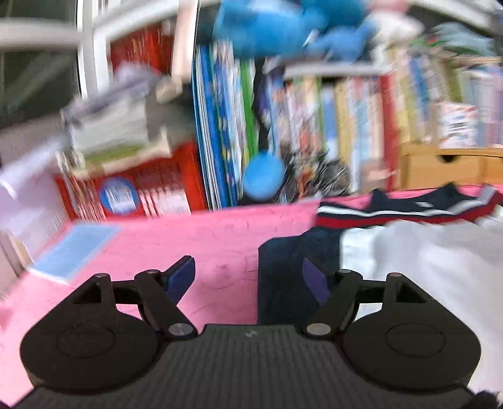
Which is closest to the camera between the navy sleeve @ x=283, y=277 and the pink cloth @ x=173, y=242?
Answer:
the navy sleeve
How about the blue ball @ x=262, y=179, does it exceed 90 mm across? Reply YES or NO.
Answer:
NO
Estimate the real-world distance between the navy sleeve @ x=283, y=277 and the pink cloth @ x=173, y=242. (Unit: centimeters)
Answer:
19.2 cm
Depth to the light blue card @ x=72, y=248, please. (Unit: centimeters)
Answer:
34.6 cm
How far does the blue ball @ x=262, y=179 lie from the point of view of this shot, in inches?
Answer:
14.7 in
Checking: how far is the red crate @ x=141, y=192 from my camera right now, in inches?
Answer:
16.0 in
